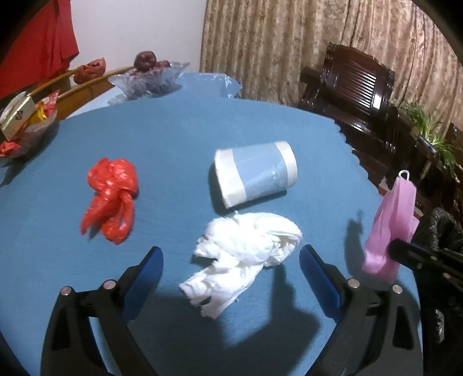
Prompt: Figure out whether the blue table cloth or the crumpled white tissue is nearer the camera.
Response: crumpled white tissue

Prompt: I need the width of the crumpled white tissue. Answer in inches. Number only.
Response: 2

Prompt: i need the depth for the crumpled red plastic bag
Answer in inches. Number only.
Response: 5

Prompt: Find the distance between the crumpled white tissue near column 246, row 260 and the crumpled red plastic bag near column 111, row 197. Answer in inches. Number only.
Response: 5

